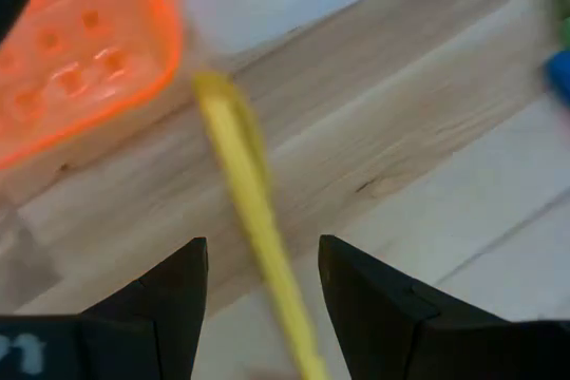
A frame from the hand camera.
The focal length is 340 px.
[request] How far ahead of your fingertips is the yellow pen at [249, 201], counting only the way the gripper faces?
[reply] roughly 2.7 cm
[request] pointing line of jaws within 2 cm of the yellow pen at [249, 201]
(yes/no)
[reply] yes
